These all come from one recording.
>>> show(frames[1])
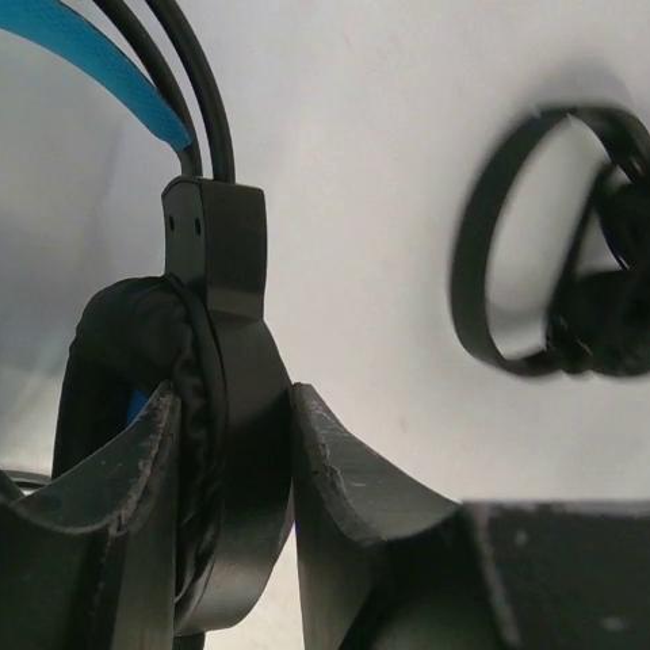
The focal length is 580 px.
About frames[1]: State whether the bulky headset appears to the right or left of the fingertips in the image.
left
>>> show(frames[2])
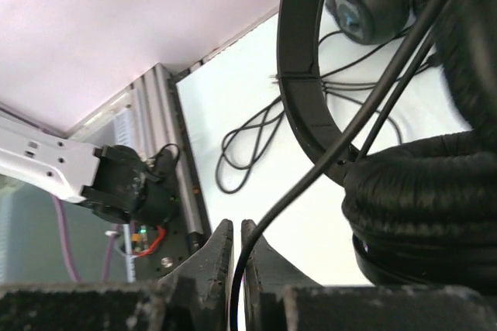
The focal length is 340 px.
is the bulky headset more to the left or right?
right
